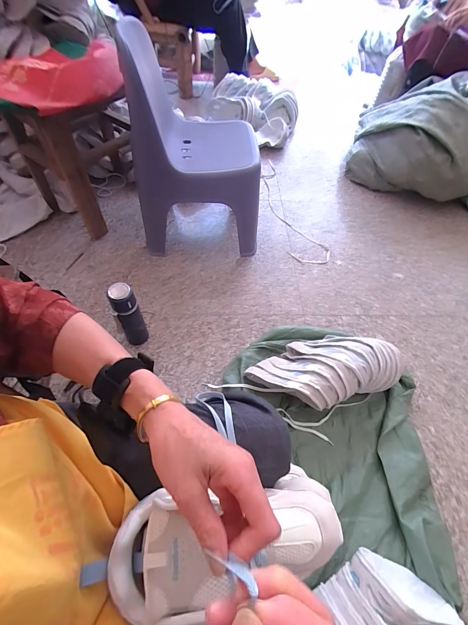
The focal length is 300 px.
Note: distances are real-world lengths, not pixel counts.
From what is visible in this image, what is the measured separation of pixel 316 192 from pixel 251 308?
2.299 ft

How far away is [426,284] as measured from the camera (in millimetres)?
1127

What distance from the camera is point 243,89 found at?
58.52 inches

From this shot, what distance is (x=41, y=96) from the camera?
0.68 meters

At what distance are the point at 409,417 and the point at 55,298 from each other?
89.9cm

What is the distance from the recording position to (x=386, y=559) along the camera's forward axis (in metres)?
0.66

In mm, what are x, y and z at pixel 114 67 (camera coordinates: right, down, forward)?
(-286, -586, 706)

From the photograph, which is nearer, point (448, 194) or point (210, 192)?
point (210, 192)

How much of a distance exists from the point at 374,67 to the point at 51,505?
2856mm

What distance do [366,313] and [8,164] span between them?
1.42m

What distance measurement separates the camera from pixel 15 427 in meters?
0.26

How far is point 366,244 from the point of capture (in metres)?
1.21

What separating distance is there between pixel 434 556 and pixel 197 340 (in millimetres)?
774

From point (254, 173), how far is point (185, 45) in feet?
2.88

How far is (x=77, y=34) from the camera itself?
841 mm

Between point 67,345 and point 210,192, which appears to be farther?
point 210,192

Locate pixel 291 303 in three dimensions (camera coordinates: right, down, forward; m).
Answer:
(0.199, -0.030, 1.026)

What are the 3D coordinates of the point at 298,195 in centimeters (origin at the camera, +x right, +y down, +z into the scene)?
(28.7, -52.1, 131.9)

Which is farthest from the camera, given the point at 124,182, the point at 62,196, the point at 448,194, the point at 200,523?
the point at 448,194

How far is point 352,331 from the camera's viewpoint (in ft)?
3.23

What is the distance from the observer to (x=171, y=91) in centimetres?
147.8

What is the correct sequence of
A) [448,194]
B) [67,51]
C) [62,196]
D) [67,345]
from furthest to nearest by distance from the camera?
[448,194], [62,196], [67,51], [67,345]

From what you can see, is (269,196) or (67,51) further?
(269,196)
